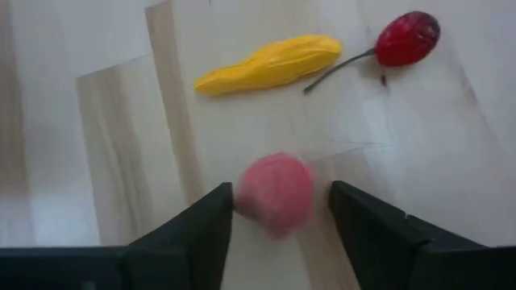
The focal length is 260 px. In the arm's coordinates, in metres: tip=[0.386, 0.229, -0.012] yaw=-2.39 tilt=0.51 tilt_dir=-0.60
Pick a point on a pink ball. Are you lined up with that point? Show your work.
Pink ball: pixel (275, 192)
Where the gripper would land: (284, 190)
Offset right in the picture ~ -0.003 m
Offset up in the picture ~ 0.000 m
Picture right, in the arm's axes = (cos(yaw), sin(yaw)) = (cos(-2.39), sin(-2.39)) = (-0.731, -0.683)
Picture up, in the arm's axes = (-sin(yaw), cos(yaw)) = (0.683, -0.731)
Move = offset right * picture right + offset up * picture up = -0.003 * (-0.731, -0.683) + 0.000 * (0.683, -0.731) = (0.002, 0.002) m
Goal = tip + move = (0.386, 0.229) + (0.002, 0.002) = (0.388, 0.231) m
Distance to move = sqrt(0.002**2 + 0.002**2) = 0.003 m
Lined up (within 0.02 m)? 0.003 < 0.02, so yes
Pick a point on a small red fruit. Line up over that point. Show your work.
Small red fruit: pixel (407, 40)
Where the gripper would land: (284, 190)
Offset right in the picture ~ 0.047 m
Offset up in the picture ~ 0.056 m
Picture right, in the arm's axes = (cos(yaw), sin(yaw)) = (cos(-2.39), sin(-2.39)) = (-0.731, -0.683)
Picture up, in the arm's axes = (-sin(yaw), cos(yaw)) = (0.683, -0.731)
Move = offset right * picture right + offset up * picture up = 0.047 * (-0.731, -0.683) + 0.056 * (0.683, -0.731) = (0.004, -0.073) m
Goal = tip + move = (0.386, 0.229) + (0.004, -0.073) = (0.390, 0.156) m
Distance to move = sqrt(0.004**2 + (-0.073)**2) = 0.073 m
Lined up to begin with (within 0.02 m)? 0.073 >= 0.02, so no
